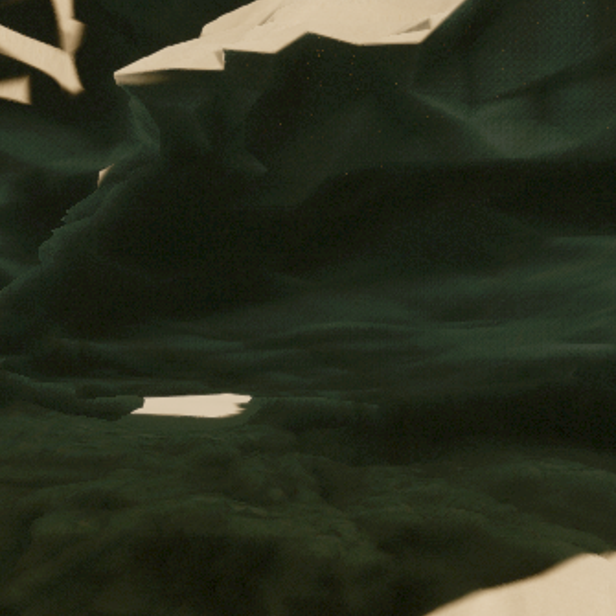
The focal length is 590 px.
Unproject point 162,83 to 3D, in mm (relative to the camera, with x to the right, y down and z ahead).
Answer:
(-1327, -2049, 5205)

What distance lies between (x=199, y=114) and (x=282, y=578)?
210 inches

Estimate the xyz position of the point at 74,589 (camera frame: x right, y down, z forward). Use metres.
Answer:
(-2.76, 3.29, 7.03)

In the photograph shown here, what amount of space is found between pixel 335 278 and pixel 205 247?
142cm

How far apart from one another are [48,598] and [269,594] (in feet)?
8.19

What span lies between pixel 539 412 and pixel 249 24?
1025 centimetres

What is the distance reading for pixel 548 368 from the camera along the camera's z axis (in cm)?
1294

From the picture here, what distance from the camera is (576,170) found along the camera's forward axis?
5.34 meters

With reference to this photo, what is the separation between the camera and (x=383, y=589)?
7.07 meters

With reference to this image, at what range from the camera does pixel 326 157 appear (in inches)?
197

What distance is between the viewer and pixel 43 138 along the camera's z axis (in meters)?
10.5

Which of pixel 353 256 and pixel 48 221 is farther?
pixel 48 221

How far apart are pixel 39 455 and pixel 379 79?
411 inches

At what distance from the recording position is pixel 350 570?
7125 millimetres

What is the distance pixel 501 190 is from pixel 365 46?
2106 millimetres

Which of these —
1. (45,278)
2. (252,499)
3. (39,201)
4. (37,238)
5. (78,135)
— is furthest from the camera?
(37,238)

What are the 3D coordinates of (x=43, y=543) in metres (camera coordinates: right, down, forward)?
(-3.41, 2.99, 7.61)

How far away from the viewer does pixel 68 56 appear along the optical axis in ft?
30.4

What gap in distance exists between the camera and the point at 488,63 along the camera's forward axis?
3871mm

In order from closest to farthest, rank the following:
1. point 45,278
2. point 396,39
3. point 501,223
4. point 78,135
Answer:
point 396,39
point 501,223
point 45,278
point 78,135

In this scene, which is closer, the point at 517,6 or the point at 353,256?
the point at 517,6

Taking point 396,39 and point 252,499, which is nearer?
point 396,39

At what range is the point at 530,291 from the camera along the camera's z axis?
756 centimetres
